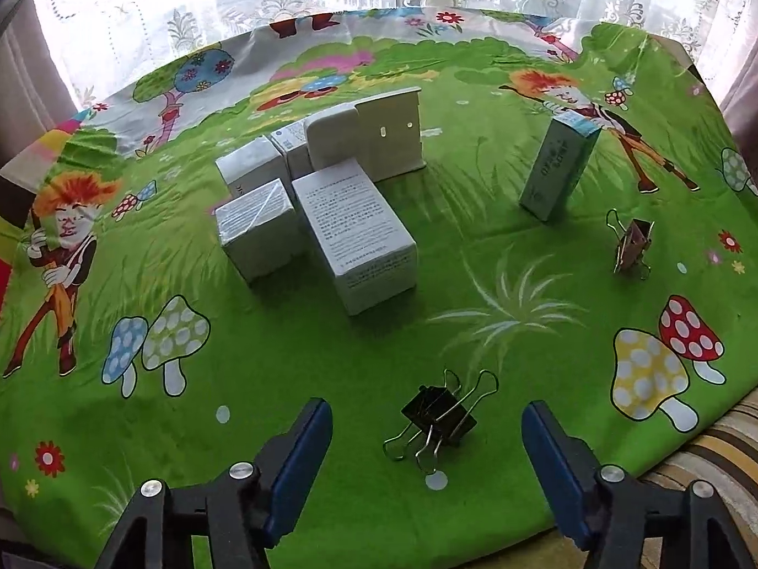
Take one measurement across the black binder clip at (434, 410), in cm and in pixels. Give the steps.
Physical span ~ 2.8 cm
Opposite edges: (415, 395), (465, 434)
Span in pixels = sqrt((465 - 415)**2 + (434 - 395)**2) = 63 px
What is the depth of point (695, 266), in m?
0.205
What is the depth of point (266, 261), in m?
0.181
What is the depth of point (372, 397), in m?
0.159
